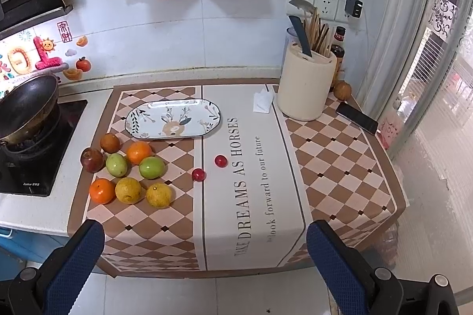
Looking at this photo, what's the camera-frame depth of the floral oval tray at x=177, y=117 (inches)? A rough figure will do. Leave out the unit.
29
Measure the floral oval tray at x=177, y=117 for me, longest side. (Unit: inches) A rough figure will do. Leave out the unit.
11
